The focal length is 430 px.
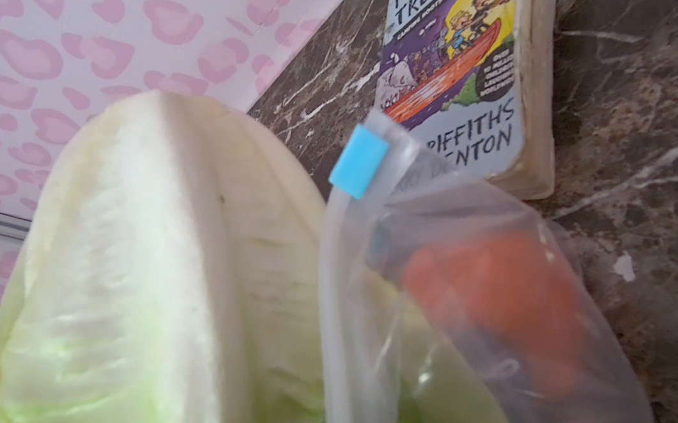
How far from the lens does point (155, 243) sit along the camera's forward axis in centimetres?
10.2

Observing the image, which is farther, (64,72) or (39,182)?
(39,182)

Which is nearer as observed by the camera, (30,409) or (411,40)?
(30,409)

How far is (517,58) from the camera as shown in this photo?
220mm

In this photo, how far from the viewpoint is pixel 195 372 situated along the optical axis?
0.294ft

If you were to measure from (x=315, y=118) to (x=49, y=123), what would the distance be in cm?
43.5

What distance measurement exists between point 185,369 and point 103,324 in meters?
0.03

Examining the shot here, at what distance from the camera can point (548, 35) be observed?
23.4cm

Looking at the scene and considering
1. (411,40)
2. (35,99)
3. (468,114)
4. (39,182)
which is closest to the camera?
(468,114)

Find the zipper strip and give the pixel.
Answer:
(333, 335)

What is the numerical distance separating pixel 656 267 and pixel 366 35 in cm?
29.7

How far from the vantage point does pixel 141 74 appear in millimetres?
554

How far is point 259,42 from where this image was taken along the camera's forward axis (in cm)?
53.2

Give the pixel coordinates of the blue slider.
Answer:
(358,161)

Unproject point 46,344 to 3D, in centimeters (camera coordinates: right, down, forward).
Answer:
(-7.1, 3.0, 10.0)

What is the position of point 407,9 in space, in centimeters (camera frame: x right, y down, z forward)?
(5.1, -14.2, 32.9)

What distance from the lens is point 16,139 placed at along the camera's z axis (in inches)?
24.63

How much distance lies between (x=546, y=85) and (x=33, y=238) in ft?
0.76

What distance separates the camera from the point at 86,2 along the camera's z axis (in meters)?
0.47
